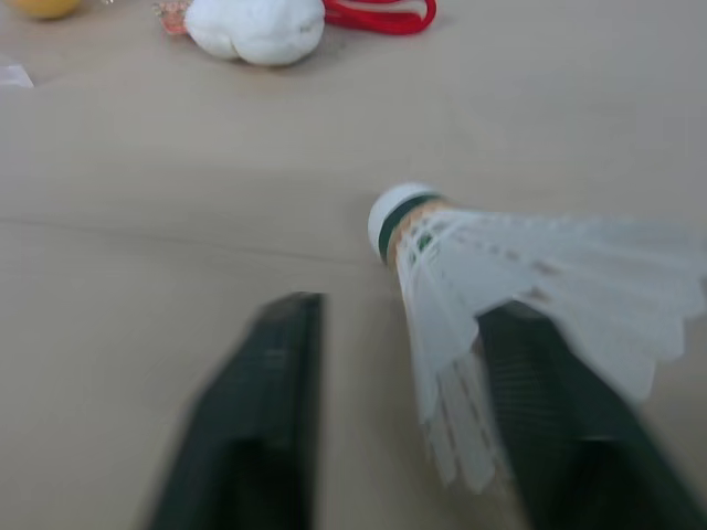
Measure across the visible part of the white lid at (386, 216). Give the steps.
Actual size ≈ 2.2 cm
Edge pixels: (369, 236), (417, 183)
Apparent size = √((417 − 369)² + (236 − 183)²) = 72 px
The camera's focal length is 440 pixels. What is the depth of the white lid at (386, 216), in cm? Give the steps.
Distance = focal length × actual size ÷ apparent size = 440 × 2.2 ÷ 72 = 13.4 cm
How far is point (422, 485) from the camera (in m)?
0.081
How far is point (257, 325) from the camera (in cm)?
7.5
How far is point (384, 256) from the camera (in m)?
0.124
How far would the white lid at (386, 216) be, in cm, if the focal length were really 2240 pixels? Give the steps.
Distance = focal length × actual size ÷ apparent size = 2240 × 2.2 ÷ 72 = 68.4 cm
